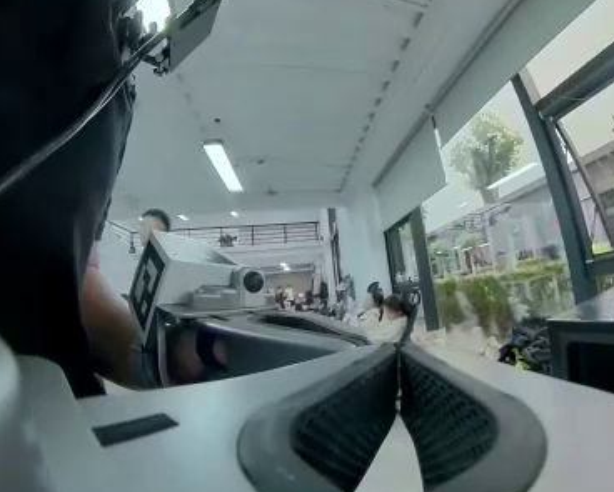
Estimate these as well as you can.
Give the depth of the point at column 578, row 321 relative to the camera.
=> 0.7 feet.
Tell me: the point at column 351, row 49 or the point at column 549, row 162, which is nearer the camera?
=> The point at column 549, row 162.
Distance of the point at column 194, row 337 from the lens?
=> 0.5 feet.
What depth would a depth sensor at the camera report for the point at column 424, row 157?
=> 6.3 feet.
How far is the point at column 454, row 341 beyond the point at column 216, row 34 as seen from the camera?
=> 1.4 feet.
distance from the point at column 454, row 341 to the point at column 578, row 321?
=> 6.8 feet.
